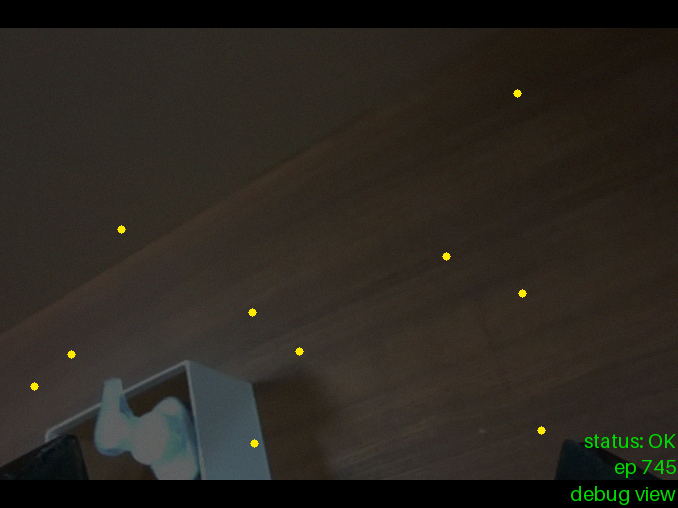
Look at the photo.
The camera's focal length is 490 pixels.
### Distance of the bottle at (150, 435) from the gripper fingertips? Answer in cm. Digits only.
34.8

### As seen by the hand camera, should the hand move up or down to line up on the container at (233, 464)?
down

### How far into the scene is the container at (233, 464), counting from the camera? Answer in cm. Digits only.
43.2

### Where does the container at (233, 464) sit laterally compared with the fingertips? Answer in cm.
left by 9.1

